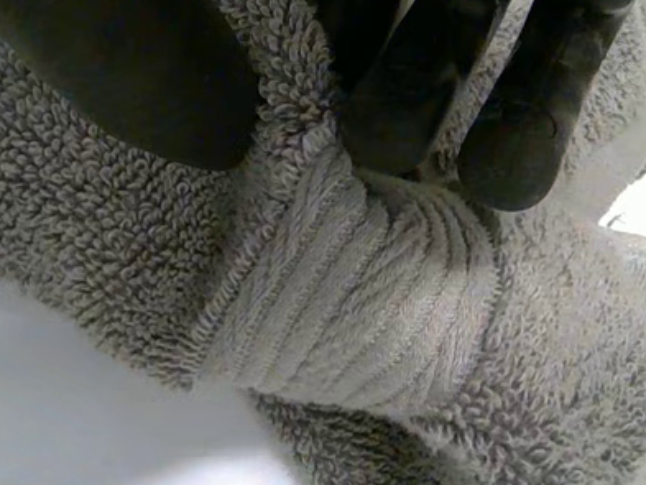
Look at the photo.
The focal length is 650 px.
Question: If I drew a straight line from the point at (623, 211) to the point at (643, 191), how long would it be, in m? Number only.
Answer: 0.028

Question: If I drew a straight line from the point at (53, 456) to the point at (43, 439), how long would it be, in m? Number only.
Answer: 0.007

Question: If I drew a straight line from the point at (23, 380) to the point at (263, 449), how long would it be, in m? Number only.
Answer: 0.103

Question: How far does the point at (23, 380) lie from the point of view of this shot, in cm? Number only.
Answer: 25.6

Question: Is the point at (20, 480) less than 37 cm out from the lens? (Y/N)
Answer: Y

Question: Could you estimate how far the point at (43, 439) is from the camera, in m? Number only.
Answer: 0.253

